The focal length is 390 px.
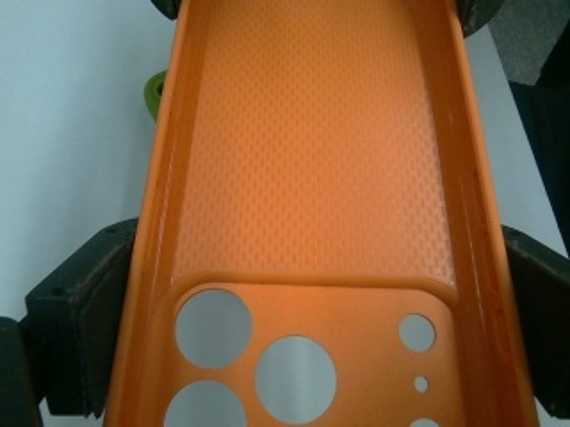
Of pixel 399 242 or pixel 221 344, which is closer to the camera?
pixel 399 242

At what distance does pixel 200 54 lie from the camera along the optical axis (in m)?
0.097

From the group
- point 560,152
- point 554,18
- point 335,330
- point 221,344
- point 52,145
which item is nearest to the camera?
point 335,330

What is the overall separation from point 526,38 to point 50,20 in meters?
1.458

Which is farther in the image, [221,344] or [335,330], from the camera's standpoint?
[221,344]

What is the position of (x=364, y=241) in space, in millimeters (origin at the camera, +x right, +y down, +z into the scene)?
(16, 6, 81)

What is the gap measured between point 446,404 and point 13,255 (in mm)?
215

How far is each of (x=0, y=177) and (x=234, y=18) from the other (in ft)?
0.617

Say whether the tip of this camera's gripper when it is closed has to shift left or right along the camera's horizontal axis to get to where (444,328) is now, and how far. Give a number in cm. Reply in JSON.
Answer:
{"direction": "right", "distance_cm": 2.6}

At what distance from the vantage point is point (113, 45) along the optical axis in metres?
0.255

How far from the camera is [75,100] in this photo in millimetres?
237

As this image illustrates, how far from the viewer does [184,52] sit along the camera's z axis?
0.093 m

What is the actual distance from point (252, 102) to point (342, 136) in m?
0.023

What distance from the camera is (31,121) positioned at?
229 mm

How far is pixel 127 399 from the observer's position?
0.069m

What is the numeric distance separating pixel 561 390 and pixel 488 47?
272mm

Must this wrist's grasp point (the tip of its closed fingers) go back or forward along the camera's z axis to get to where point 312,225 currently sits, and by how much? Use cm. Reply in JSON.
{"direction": "back", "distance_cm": 3.2}

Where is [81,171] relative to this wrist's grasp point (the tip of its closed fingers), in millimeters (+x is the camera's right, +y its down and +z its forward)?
(-123, -32, 105)

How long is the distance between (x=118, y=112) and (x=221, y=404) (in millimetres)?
178

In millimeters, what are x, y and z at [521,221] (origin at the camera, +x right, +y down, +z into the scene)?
(134, 5, 224)

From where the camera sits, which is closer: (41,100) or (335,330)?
(335,330)

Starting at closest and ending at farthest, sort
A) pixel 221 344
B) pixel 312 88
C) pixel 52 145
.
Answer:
1. pixel 312 88
2. pixel 221 344
3. pixel 52 145

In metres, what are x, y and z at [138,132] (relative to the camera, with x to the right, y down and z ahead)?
(-0.089, -0.049, 0.231)

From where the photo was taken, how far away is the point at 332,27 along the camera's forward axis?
4.00 inches

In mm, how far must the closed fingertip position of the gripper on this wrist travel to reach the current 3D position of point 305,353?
96

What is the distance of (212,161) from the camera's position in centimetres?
8.7

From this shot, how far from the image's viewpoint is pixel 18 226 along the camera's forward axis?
0.669 ft
